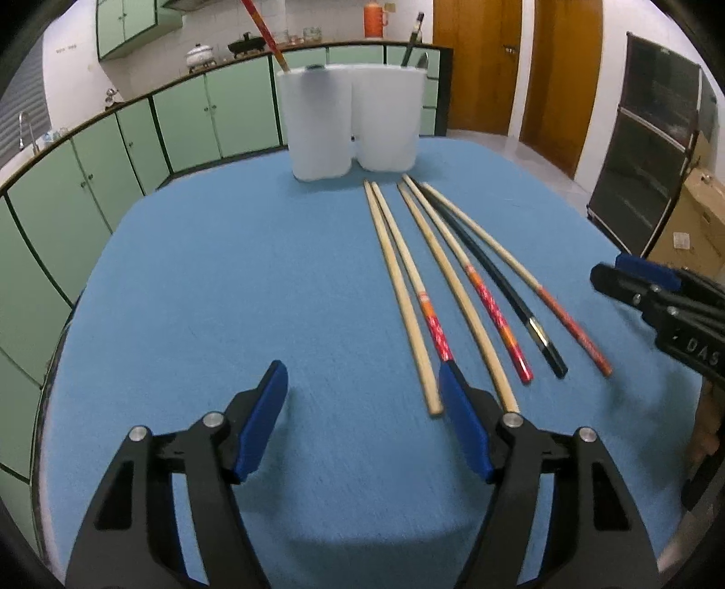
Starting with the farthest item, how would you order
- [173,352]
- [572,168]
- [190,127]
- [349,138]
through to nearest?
[572,168]
[190,127]
[349,138]
[173,352]

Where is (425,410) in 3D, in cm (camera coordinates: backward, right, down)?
(-12.3, 2.9, 5.3)

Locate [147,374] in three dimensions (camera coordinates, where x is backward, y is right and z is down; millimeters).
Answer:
(-132, -138, 48)

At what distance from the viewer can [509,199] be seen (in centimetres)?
25.8

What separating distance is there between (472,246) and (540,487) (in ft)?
0.553

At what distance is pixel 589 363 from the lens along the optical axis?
0.428ft

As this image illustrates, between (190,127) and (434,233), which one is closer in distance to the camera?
(434,233)

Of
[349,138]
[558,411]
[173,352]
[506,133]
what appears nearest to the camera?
[558,411]

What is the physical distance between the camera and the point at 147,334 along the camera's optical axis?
15.1 centimetres

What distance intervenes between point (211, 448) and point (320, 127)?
0.270m

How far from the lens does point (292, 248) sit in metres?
0.202

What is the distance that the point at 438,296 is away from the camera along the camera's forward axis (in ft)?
0.554

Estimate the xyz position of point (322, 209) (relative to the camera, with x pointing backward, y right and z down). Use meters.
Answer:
(-0.238, -0.037, -0.078)

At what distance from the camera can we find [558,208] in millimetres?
256

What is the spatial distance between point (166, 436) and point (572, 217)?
1.257 ft

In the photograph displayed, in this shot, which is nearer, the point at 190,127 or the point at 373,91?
the point at 373,91

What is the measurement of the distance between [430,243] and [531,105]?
2.919 metres

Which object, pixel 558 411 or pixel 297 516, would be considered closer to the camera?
pixel 297 516

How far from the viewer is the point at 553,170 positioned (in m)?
1.724

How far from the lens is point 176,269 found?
19.4 cm

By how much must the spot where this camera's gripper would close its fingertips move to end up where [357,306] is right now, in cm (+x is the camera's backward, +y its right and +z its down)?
(-3.5, -0.4, -2.9)

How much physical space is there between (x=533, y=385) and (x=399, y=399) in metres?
0.074

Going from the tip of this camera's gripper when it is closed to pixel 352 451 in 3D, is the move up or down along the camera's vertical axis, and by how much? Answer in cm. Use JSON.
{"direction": "down", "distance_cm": 3.4}

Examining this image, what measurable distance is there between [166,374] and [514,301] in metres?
0.222

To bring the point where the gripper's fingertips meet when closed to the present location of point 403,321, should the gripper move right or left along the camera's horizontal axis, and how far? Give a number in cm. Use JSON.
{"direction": "right", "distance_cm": 2.3}

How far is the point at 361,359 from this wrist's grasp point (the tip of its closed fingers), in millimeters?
12

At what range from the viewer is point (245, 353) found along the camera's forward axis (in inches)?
5.70
